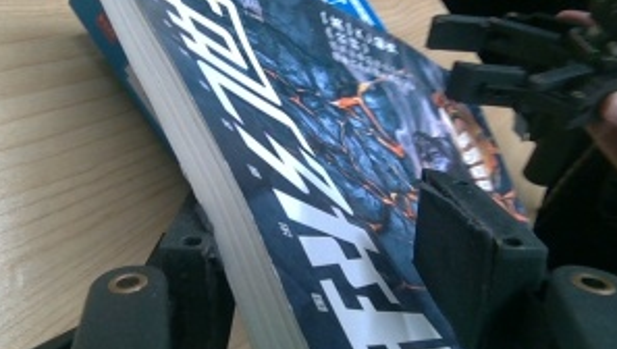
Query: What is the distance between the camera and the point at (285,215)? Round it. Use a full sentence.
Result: The range from the camera to the point at (285,215) is 9 centimeters.
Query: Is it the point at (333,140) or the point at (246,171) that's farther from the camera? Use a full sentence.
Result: Of the two, the point at (333,140) and the point at (246,171), the farther is the point at (333,140).
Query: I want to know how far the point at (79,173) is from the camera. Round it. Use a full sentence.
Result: In this image, the depth of the point at (79,173) is roughly 16 centimeters.
